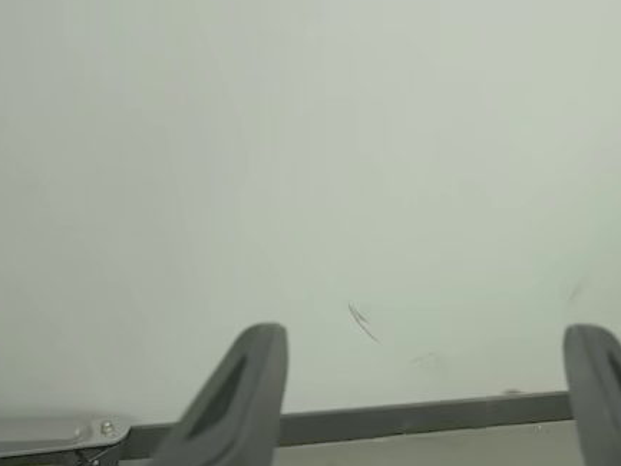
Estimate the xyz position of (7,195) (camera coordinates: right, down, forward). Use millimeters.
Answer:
(-319, -37, 819)

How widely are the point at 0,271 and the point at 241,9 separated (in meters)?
0.401

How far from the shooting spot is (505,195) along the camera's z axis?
0.799 metres

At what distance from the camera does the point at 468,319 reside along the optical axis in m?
0.862

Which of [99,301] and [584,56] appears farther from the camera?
[99,301]

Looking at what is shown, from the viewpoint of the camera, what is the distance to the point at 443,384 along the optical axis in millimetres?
901

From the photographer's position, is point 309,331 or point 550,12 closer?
point 550,12

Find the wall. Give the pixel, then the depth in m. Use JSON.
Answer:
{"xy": [441, 35], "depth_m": 0.737}

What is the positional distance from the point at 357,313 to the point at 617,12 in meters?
0.454

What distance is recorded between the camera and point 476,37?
2.412 feet

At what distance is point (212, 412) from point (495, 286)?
792 mm

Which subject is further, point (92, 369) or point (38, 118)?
point (92, 369)

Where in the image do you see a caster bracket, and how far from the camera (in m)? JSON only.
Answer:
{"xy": [89, 463], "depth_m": 0.878}

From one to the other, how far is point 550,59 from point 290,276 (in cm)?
38.5

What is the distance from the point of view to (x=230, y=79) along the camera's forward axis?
0.767 m

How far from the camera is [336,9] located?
2.411 ft

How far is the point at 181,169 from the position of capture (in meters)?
0.804

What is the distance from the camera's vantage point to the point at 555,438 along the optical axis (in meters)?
0.877

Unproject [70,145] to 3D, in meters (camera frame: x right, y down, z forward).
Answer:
(-0.247, -0.090, 0.798)
